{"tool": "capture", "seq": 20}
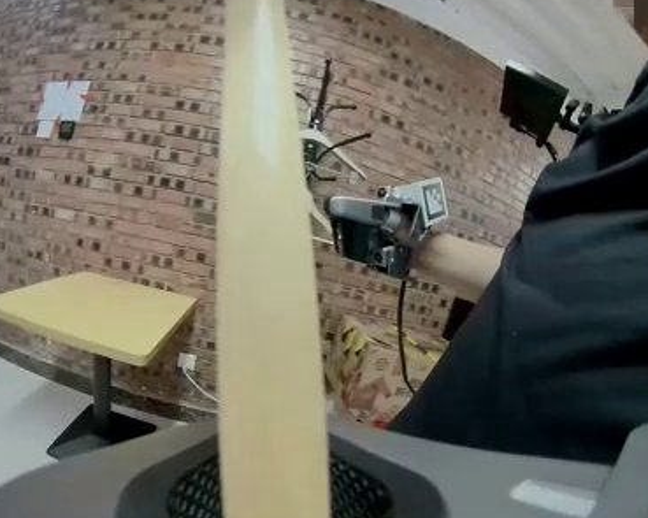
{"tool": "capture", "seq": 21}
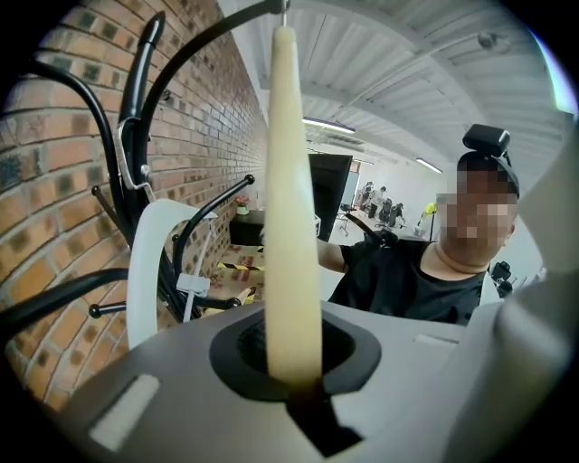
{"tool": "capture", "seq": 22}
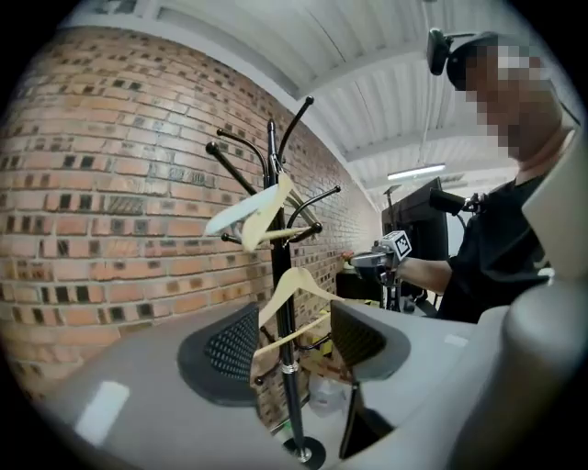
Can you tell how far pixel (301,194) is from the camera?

~0.923 m.

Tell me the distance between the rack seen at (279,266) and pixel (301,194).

~0.703 m.

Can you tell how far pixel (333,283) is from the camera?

~1.190 m.

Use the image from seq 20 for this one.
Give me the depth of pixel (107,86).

~0.885 m.

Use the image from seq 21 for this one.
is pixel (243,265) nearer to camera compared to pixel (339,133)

Yes.

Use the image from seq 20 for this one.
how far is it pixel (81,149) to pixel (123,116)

~0.263 m.

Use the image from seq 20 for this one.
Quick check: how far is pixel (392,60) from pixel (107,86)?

~1.381 m.

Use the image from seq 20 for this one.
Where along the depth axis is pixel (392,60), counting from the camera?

~1.198 m.

